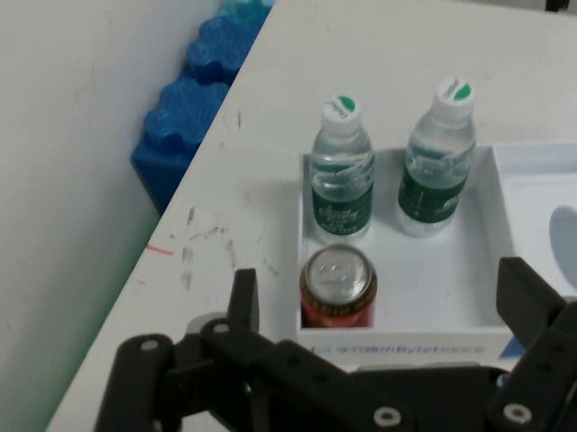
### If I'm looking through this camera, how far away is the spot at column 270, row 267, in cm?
About 57.0 centimetres

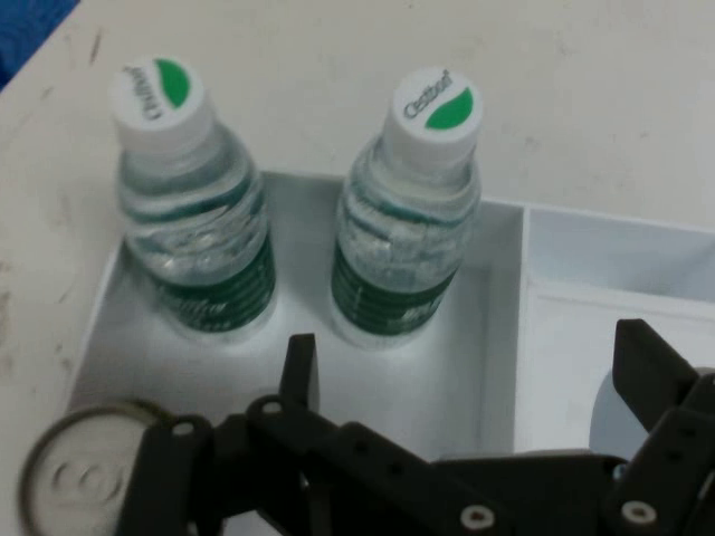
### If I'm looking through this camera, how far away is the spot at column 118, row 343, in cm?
About 33.1 centimetres

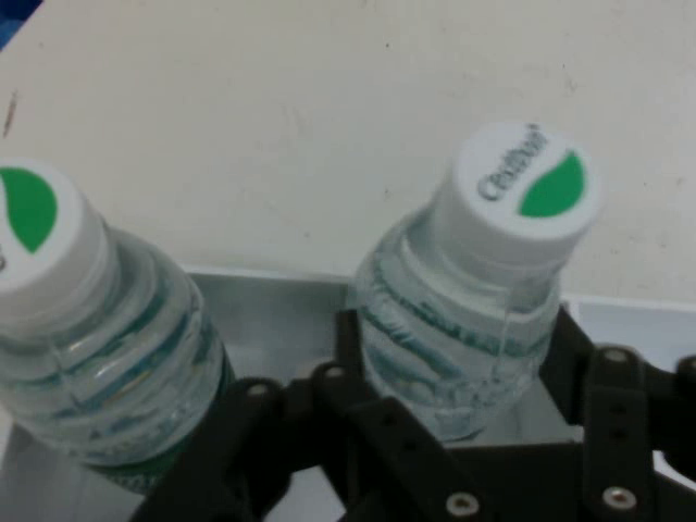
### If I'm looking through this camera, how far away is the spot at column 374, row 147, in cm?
About 35.9 centimetres

